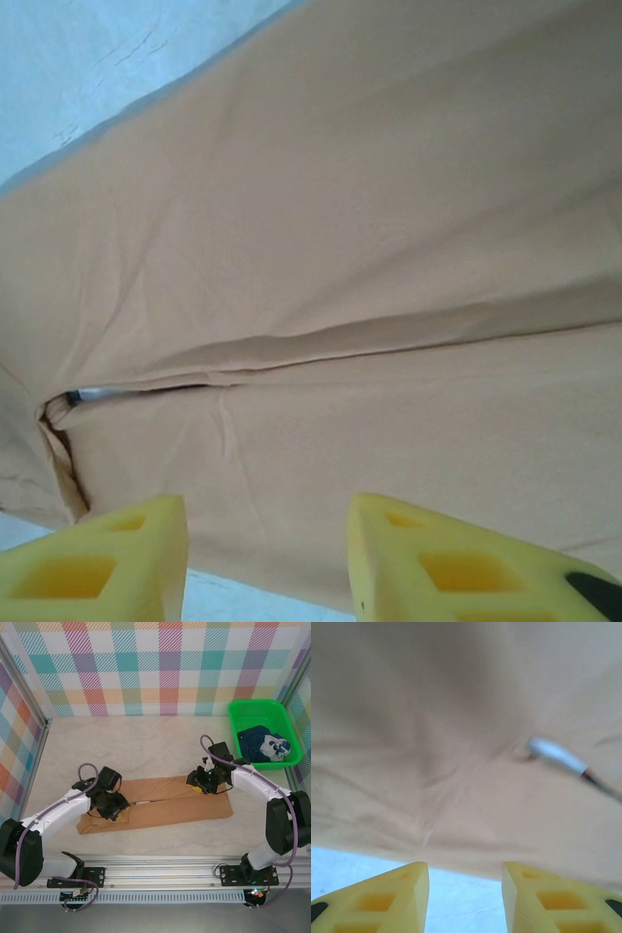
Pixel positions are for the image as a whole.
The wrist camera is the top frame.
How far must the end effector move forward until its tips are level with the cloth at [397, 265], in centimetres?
8.4 centimetres
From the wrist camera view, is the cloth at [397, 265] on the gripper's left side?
no
